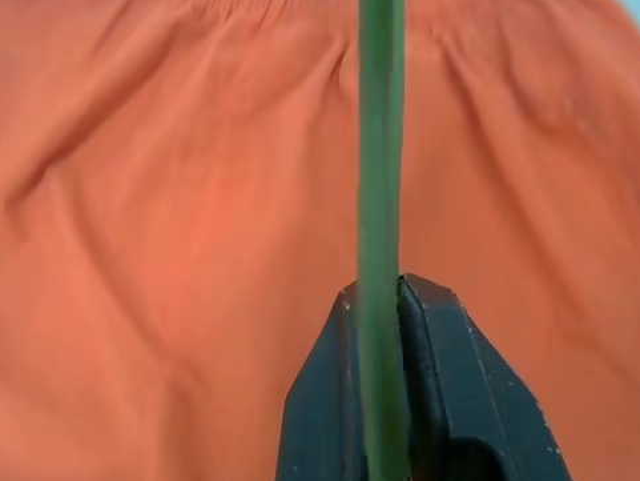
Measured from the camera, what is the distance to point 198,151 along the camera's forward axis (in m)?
0.220

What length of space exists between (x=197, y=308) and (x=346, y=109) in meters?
0.102

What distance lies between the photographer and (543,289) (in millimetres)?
193

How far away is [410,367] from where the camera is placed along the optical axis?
7.1 centimetres

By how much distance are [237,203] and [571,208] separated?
0.131 meters

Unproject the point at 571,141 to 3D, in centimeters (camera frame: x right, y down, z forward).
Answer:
(10.2, -4.0, 21.0)

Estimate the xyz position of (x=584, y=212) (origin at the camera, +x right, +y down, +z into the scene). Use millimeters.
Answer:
(103, -11, 201)

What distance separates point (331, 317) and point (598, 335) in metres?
0.150

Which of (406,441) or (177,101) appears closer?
(406,441)

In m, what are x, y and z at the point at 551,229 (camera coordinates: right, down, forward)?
(0.089, -0.004, 0.199)

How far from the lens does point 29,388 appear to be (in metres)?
0.185

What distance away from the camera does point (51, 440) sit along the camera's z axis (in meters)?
0.176

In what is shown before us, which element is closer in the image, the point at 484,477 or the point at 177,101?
the point at 484,477

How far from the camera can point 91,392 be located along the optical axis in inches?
7.22

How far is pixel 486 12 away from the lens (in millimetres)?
235

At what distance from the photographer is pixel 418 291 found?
78mm

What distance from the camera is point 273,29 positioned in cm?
23.9

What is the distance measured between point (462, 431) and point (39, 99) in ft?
0.755

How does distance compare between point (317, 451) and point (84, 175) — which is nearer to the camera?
point (317, 451)

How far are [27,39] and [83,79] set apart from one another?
3.3 cm

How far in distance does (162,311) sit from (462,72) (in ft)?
0.506
